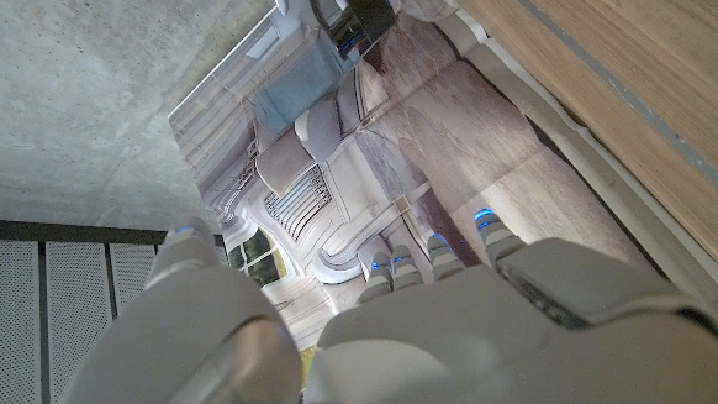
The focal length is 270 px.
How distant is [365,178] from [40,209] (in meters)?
1.38

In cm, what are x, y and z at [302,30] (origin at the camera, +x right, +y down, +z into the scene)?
(-17.2, -48.0, 86.6)

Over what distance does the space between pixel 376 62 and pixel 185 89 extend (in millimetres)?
753

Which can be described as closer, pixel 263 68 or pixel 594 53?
pixel 594 53

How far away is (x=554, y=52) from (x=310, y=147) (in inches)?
18.47

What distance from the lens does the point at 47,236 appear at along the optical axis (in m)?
1.12

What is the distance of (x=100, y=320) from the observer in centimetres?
107.3

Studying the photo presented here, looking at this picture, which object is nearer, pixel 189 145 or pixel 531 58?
pixel 531 58

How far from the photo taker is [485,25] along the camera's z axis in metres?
0.50

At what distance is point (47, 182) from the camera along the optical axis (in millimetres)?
1012

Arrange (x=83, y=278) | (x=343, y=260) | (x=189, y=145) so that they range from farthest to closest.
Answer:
1. (x=83, y=278)
2. (x=189, y=145)
3. (x=343, y=260)

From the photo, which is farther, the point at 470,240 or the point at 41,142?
the point at 41,142

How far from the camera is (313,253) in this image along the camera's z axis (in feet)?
2.13

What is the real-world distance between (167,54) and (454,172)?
0.94 m

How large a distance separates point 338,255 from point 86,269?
1.25 metres

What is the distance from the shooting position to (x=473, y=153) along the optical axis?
448mm

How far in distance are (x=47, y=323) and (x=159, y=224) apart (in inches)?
22.45

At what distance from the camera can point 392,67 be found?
578mm

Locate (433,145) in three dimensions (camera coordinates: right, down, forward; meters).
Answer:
(0.131, -0.090, 0.485)

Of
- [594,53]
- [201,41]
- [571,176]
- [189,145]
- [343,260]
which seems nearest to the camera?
[594,53]

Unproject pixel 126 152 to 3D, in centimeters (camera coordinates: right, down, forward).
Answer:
(-89.3, -17.2, 106.1)

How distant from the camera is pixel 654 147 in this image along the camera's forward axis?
29.4cm

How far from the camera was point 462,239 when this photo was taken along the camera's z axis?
1.424 feet
